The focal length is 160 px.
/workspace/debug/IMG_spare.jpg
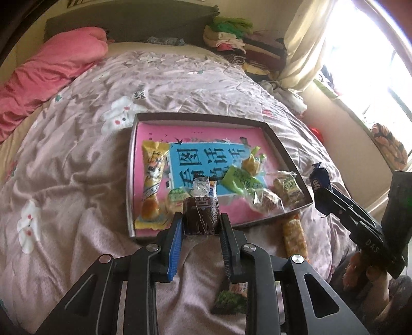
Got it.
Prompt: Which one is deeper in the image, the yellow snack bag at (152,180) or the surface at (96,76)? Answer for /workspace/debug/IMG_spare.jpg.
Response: surface at (96,76)

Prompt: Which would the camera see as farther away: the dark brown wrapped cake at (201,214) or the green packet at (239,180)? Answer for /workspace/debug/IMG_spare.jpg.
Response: green packet

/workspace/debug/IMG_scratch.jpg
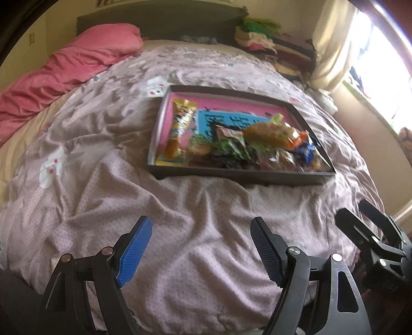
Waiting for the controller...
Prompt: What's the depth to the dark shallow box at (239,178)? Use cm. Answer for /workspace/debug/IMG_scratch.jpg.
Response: 19.4

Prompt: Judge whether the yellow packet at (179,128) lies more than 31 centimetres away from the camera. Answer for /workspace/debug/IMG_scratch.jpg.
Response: No

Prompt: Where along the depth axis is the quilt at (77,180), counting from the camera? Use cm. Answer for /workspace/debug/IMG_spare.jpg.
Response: 18.7

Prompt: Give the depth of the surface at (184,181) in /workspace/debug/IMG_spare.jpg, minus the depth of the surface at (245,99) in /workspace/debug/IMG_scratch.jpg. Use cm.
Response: -9.0

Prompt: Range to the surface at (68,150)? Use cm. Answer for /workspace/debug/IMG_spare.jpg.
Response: 19.3

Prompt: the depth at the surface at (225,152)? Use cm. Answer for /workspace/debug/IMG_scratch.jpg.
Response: 18.8

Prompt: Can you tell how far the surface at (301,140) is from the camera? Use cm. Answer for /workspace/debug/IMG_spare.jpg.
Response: 42.8

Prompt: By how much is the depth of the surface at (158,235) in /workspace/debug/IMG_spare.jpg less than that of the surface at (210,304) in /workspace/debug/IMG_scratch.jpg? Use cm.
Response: 3.0

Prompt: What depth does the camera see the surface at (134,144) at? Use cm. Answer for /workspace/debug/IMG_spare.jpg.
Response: 25.0

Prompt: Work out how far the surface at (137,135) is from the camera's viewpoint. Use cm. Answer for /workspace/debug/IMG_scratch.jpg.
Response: 22.5

